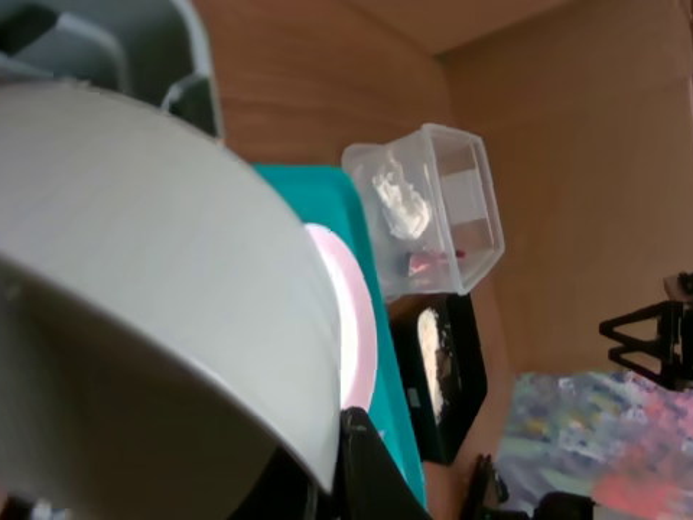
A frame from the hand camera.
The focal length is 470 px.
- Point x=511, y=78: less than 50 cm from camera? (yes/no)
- No
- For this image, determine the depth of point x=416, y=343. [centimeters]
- 53.9 cm
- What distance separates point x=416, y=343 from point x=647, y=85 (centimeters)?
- 79.2 cm
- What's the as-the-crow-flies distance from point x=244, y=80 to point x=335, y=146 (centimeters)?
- 15.4 cm
